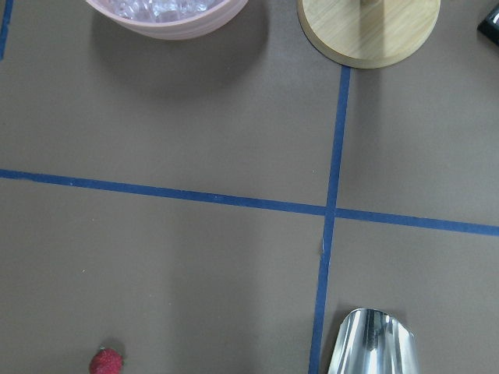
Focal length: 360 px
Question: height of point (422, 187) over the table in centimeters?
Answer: 0.0 centimetres.

